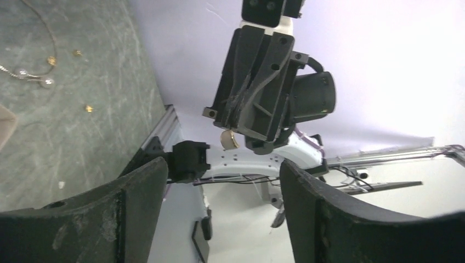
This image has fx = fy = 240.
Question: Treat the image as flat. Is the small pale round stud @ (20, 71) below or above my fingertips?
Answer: above

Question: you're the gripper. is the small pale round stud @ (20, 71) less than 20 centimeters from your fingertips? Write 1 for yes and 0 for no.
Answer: 0

